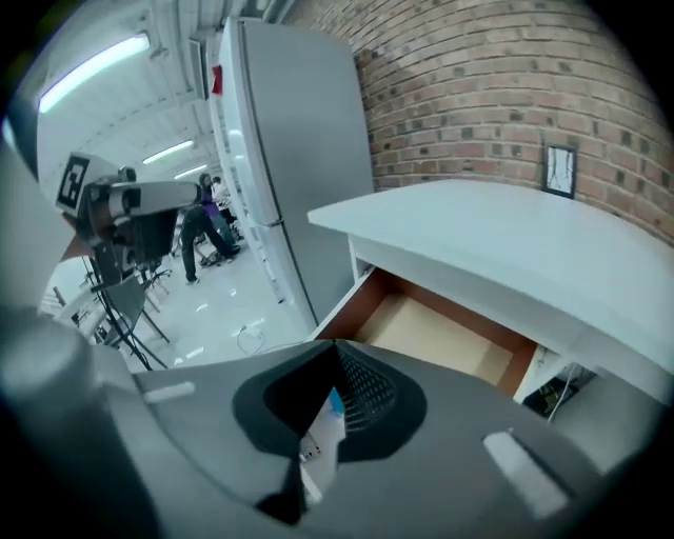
Query: What's the camera's distance to the drawer @ <421, 331>? No need to be exact. Don't use digits.
Result: Twenty-six centimetres.
Query: Tell me the distance from the viewpoint to the spot at pixel <218, 258>. No need to be exact. Don't use digits.
Result: Two hundred thirty-eight centimetres.
Query: please estimate depth for the spot at pixel <338, 285>
No need to be exact. Don't use digits.
Result: Eighty-three centimetres.
Query: The spot at pixel <221, 351> is how far from the camera? No need to be exact. Don't use digits.
Result: Ninety-one centimetres.
